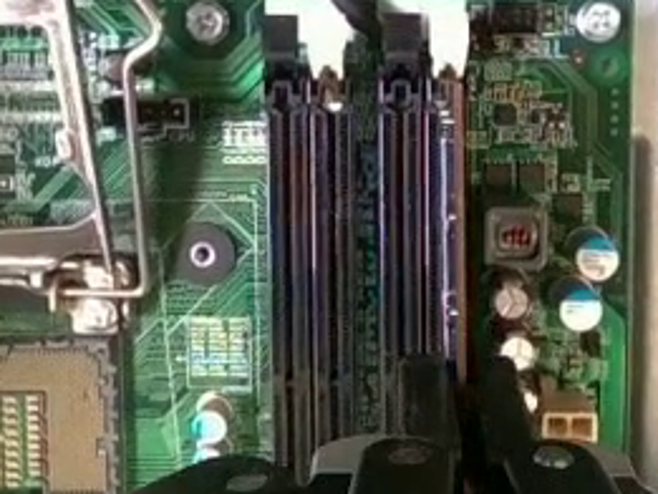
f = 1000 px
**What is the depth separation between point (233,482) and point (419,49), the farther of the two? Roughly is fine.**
Approx. 5 cm.

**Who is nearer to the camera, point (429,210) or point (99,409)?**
Point (429,210).

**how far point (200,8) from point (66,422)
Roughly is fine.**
Approx. 8 cm.

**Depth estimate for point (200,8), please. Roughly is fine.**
Approx. 18 cm.

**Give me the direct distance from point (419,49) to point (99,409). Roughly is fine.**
Approx. 9 cm.

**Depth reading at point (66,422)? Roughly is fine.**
Approx. 20 cm.

